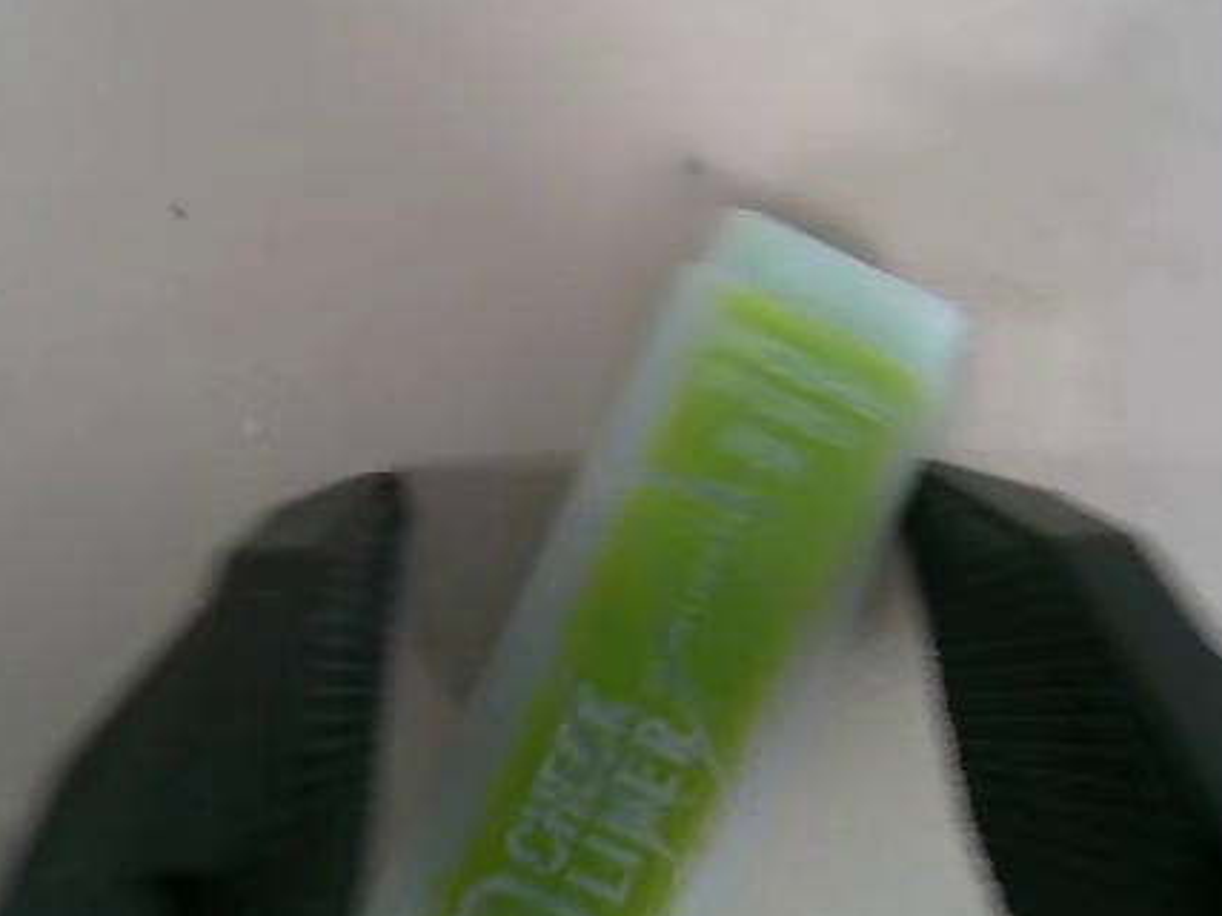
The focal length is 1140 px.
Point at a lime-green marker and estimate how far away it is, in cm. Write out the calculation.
Position in the image: (668, 662)
Opposite edges: (504, 633), (752, 744)
Apparent span = sqrt((752 - 504)^2 + (744 - 633)^2) = 272 px
Actual span: about 2.2 cm
Depth = focal length * actual span / apparent span = 1140 * 2.2 / 272 = 9.2 cm
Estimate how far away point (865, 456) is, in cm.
9.3
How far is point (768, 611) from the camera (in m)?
0.09
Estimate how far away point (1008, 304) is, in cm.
10.5
